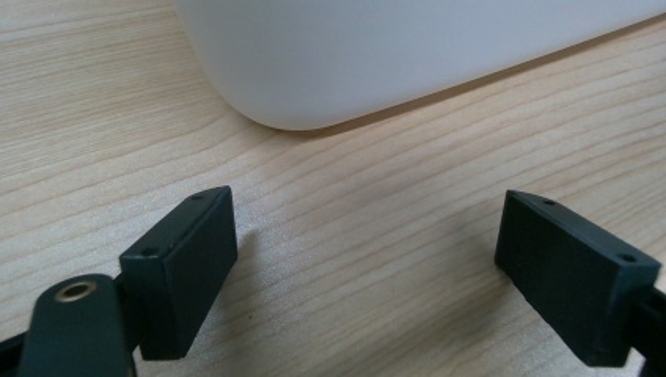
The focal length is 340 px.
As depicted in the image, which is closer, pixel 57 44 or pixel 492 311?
pixel 492 311

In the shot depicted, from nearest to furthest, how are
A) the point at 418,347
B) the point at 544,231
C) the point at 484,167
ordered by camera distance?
the point at 544,231, the point at 418,347, the point at 484,167

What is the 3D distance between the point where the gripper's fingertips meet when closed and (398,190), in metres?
0.01

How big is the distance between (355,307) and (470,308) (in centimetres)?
3.3

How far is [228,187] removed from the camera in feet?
0.29

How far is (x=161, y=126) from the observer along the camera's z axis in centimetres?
12.9

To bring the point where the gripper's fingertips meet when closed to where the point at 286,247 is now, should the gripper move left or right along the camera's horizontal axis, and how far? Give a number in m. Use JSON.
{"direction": "left", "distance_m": 0.024}

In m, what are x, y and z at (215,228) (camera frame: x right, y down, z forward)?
(-0.027, 0.009, 0.079)

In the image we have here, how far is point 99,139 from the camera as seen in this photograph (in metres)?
0.13

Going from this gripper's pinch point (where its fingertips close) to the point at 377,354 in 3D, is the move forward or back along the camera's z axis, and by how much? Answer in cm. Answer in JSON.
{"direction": "back", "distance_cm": 2.0}

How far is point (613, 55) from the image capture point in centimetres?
14.6

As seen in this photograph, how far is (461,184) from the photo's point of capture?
11.7cm

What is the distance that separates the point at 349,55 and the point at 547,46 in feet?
0.27

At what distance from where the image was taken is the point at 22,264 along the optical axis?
104mm

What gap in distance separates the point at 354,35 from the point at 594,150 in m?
0.10

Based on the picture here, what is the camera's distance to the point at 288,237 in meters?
0.11

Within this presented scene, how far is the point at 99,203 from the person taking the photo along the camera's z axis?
4.49 inches

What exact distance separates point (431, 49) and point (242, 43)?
57 millimetres

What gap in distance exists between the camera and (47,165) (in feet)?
0.40

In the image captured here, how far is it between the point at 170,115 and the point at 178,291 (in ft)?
0.30

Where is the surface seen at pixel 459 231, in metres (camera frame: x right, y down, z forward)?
(0.041, 0.014, 0.110)

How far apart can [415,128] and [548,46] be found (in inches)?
2.30

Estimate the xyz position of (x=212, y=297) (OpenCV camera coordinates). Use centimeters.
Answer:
(-2.7, 2.5, 7.7)

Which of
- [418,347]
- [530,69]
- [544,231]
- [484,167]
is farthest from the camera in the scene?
[530,69]

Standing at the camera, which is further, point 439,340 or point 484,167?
point 484,167

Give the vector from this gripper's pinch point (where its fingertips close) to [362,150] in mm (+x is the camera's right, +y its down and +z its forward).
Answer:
(1, -22, 10)

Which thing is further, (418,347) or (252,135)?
(252,135)
